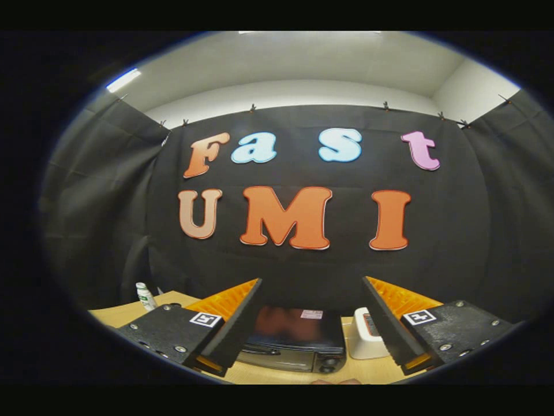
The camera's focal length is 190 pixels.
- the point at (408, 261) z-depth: 23.7 in.
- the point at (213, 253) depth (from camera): 32.6 in.
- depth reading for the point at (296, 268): 28.1 in.
